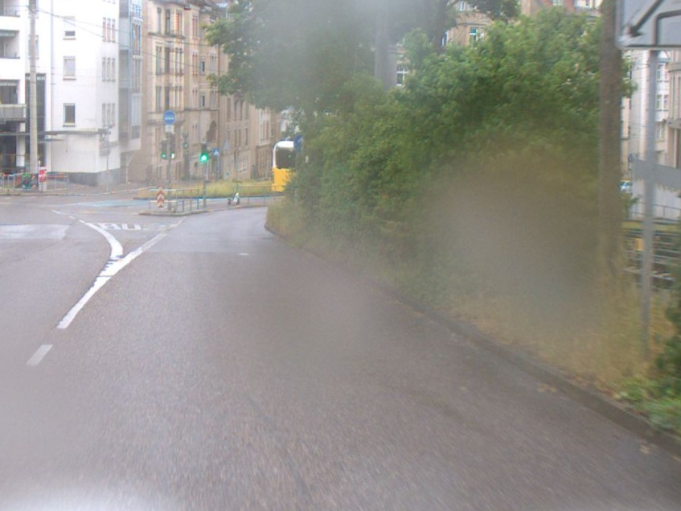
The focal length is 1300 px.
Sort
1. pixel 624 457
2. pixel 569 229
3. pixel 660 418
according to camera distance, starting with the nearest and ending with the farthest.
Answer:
pixel 624 457 → pixel 660 418 → pixel 569 229

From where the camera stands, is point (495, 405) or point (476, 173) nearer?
point (495, 405)

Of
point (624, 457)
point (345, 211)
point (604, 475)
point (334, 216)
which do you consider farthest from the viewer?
point (334, 216)

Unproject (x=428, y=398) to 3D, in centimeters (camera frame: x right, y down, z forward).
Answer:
(64, 101, 989)

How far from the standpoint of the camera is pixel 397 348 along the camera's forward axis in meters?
12.8

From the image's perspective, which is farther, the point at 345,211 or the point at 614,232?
the point at 345,211

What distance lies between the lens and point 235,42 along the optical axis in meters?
40.1

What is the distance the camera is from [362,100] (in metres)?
25.4

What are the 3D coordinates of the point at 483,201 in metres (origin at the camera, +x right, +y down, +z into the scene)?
(1.64, -0.60, 15.16)

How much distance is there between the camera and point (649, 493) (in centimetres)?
701

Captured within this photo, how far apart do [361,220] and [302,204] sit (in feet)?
54.1

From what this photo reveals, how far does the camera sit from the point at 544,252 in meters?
14.3

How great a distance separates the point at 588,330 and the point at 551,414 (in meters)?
1.77

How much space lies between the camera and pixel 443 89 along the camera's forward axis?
50.7 ft

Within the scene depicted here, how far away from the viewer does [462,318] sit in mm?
14634

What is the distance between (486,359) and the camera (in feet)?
39.7

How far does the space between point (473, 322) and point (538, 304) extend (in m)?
1.98

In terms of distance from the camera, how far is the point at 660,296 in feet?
34.3

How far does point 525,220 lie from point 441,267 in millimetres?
2033

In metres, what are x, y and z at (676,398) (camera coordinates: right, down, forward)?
(2.21, 0.89, 8.92)

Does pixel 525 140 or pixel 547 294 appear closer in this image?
pixel 547 294

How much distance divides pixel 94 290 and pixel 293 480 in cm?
1221

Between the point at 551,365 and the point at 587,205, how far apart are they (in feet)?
13.3
